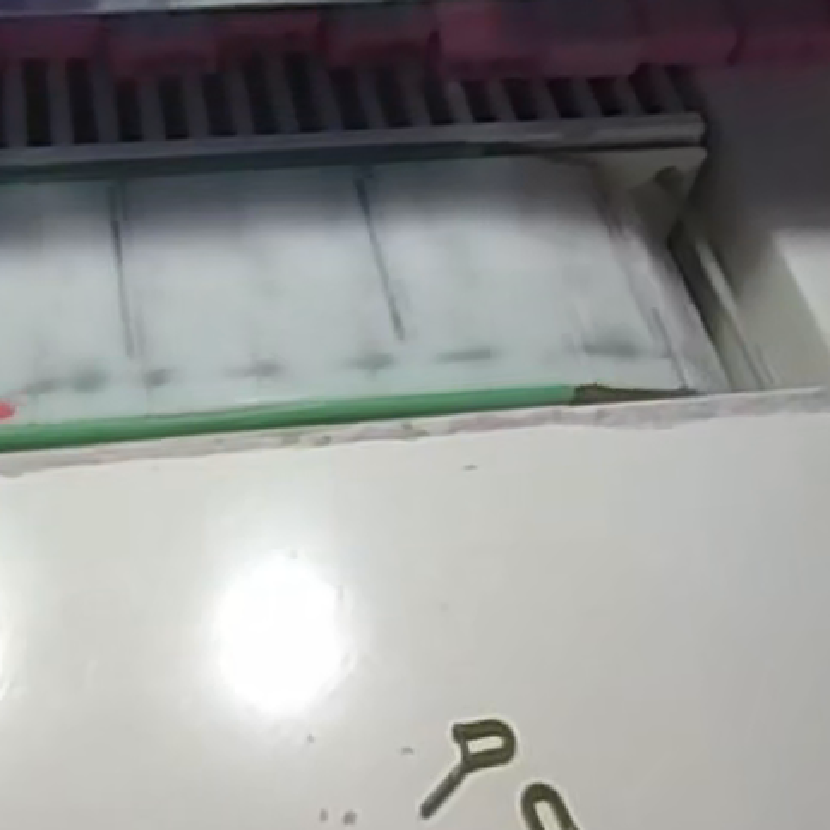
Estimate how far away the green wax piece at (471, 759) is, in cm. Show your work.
Opposite edges: (418, 809), (518, 740)
Physical span: about 3.5 cm
Apparent span = sqrt((518 - 418)^2 + (809 - 740)^2) = 121 px
Focal length: about 1280 px
Depth = focal length * physical span / apparent span = 1280 * 3.5 / 121 = 37.0 cm
